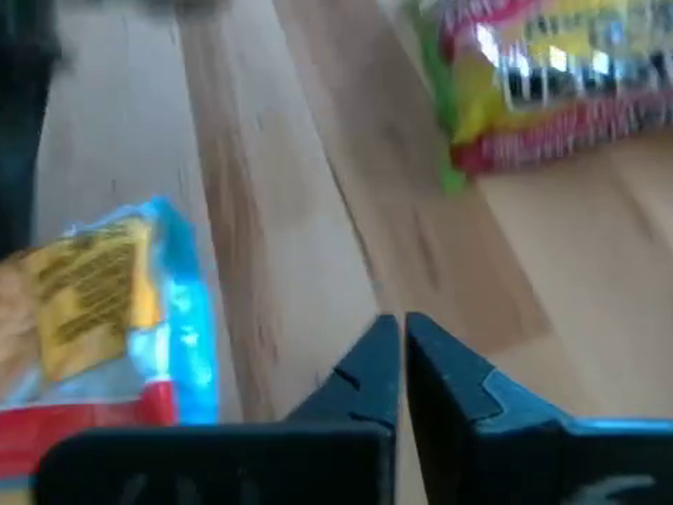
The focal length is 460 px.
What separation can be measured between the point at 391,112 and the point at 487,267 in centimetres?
7.0

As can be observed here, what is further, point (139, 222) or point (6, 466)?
point (139, 222)

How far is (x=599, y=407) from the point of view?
0.110 metres

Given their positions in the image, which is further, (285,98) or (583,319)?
(285,98)

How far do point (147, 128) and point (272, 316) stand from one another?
0.098 m

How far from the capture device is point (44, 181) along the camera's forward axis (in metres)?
0.176

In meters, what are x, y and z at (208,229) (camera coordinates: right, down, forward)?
(-0.042, -0.008, 0.154)

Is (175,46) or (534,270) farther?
(175,46)

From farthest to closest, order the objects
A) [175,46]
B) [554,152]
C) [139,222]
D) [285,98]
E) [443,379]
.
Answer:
[175,46], [285,98], [554,152], [139,222], [443,379]

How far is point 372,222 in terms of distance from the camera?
0.478 feet

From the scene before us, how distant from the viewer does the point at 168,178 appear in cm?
16.7

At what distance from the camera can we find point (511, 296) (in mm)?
127

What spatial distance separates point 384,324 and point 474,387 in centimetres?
3.2

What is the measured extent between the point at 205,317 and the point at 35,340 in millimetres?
39

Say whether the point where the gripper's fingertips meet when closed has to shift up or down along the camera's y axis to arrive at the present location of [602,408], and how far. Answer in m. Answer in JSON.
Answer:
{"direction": "down", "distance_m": 0.020}

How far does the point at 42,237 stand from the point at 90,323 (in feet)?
0.242

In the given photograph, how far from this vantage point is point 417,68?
0.176 meters

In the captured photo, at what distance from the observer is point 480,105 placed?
12.9 centimetres

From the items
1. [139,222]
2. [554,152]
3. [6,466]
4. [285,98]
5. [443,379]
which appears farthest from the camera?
[285,98]

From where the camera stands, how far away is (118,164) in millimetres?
174

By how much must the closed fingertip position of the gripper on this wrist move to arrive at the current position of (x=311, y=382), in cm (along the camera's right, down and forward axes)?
(-2.3, 1.7, 1.6)

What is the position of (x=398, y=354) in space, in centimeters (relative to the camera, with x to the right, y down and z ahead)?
(1.1, 1.8, 8.1)

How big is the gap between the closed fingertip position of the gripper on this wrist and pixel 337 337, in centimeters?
2.7

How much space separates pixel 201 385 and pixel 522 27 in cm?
13.4

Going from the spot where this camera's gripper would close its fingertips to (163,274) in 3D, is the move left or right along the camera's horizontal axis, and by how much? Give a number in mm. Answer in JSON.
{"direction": "left", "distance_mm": 59}

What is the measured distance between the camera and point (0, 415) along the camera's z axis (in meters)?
0.102

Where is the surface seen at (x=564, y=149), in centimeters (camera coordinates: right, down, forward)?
(7.3, -3.3, 14.1)
